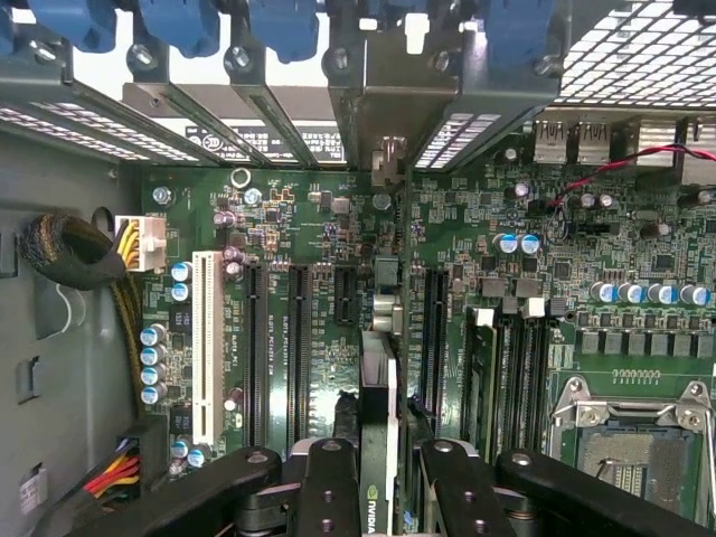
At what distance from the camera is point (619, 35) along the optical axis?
0.104 m

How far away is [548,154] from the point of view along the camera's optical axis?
181 mm

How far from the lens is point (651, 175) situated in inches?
7.13

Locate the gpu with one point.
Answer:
(379, 449)

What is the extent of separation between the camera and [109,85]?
0.097 m

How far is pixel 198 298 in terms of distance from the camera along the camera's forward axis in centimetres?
19.2

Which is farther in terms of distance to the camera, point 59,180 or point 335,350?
point 335,350

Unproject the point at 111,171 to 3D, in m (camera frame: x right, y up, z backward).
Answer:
(-0.105, 0.044, -0.187)

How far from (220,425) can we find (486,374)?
0.401 ft

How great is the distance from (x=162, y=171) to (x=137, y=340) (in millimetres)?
79

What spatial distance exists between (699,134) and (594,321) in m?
0.085

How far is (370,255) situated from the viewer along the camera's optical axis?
201mm

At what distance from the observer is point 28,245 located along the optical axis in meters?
0.139

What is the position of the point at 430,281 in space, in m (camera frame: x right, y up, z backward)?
(0.033, -0.003, -0.200)

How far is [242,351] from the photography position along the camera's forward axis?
0.203m

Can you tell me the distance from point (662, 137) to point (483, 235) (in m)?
0.077

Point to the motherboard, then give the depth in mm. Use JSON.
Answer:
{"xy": [559, 257], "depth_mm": 199}

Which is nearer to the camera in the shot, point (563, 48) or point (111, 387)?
point (563, 48)

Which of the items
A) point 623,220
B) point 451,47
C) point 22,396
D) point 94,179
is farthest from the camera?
point 623,220
